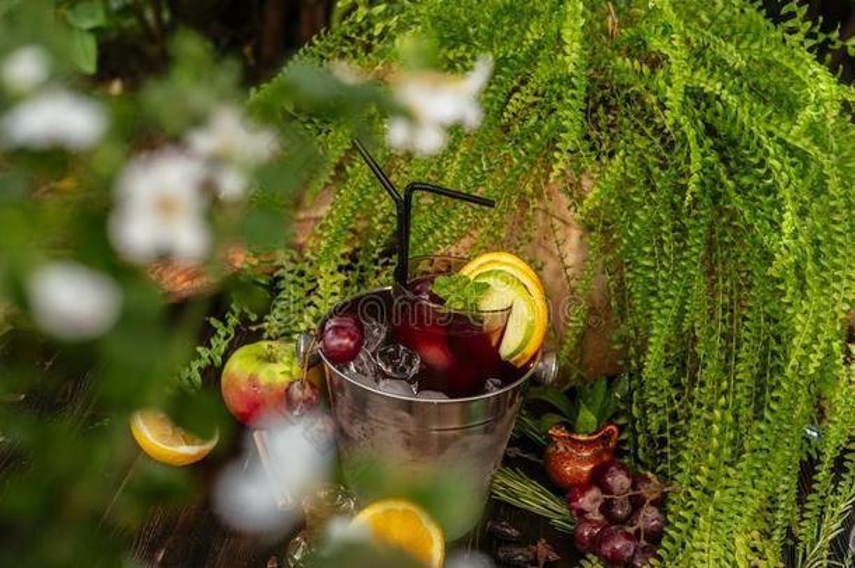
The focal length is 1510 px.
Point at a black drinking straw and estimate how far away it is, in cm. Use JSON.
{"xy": [408, 206], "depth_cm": 107.9}
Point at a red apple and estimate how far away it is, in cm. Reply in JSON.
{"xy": [260, 379], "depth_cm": 119.1}
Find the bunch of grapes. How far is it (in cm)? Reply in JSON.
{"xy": [618, 515], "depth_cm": 112.1}
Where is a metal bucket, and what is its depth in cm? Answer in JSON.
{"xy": [421, 431], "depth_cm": 107.1}
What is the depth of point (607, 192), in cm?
110.1
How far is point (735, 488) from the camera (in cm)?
106.4
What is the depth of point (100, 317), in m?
0.558
